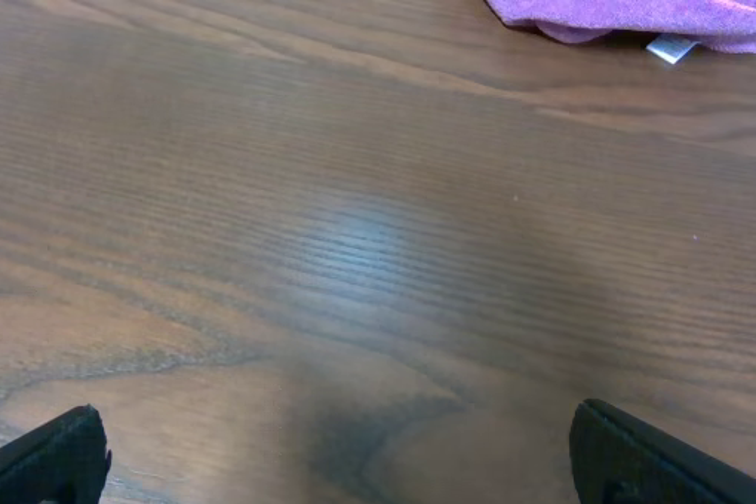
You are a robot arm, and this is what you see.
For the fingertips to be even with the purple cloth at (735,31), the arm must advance 25 cm.
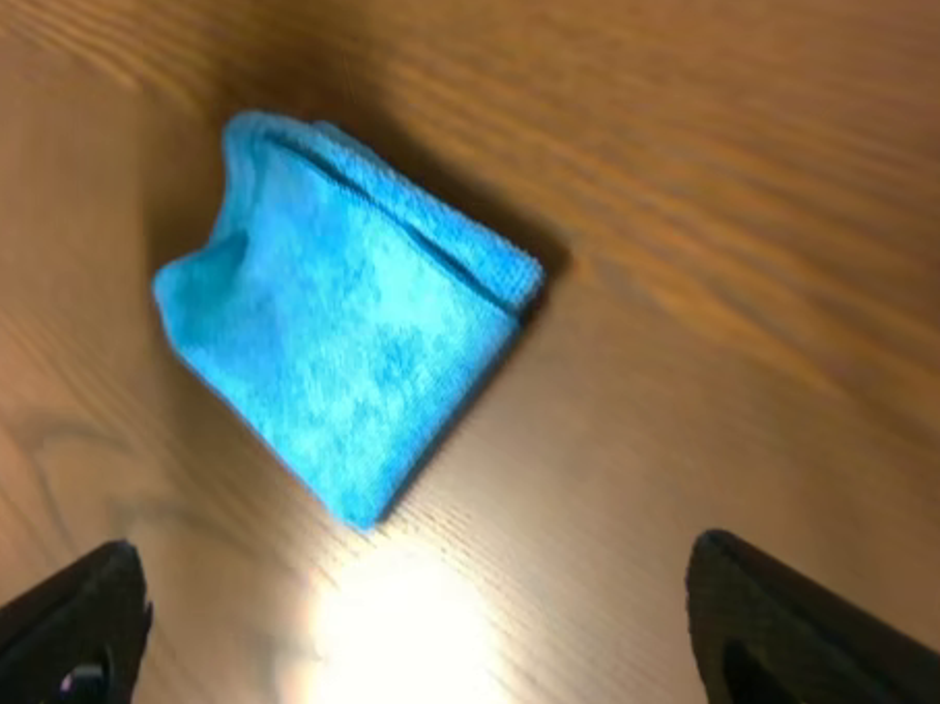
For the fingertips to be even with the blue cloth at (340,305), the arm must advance 20 cm.
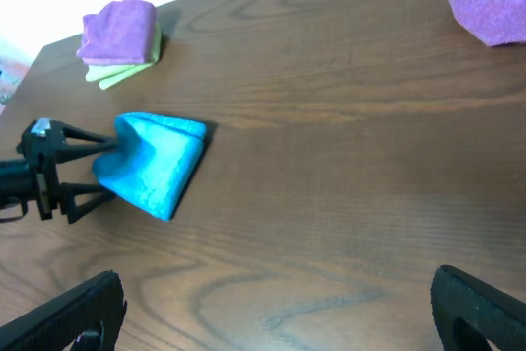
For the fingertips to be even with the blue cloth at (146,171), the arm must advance 33 cm.
